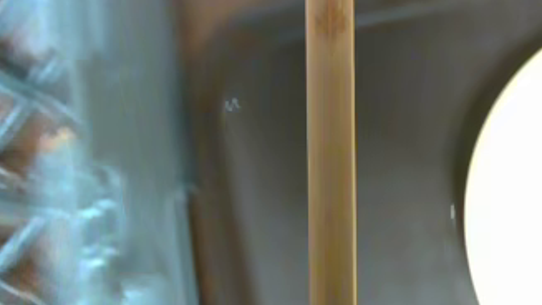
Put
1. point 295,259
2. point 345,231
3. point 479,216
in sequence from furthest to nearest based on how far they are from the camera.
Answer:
1. point 295,259
2. point 479,216
3. point 345,231

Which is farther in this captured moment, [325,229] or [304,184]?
[304,184]

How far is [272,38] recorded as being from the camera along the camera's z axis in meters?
0.251

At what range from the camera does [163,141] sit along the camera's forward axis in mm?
225

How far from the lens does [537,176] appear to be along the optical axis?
21.7 centimetres

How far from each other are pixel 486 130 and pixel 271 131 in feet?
0.303

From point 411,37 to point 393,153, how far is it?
54 mm

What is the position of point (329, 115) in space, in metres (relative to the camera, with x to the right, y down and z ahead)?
(0.008, -0.005, 0.076)

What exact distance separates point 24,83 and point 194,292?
121mm

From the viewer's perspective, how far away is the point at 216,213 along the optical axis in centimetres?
23.5

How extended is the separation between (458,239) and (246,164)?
0.098 m

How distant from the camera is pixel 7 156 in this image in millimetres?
250

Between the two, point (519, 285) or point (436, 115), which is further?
point (436, 115)

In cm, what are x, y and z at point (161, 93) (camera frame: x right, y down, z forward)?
(-4.5, -2.4, 23.6)

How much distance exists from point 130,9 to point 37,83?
6.0 cm

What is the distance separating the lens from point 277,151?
241 mm

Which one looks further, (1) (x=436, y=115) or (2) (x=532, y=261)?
(1) (x=436, y=115)

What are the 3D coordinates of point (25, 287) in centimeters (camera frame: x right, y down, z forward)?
(-10.3, 5.8, 23.6)

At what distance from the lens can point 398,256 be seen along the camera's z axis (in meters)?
0.224

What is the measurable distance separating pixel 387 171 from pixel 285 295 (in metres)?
0.069

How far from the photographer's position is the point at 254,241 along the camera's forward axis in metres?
0.234

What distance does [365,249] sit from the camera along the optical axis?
226mm

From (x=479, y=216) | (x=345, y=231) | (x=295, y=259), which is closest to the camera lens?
(x=345, y=231)
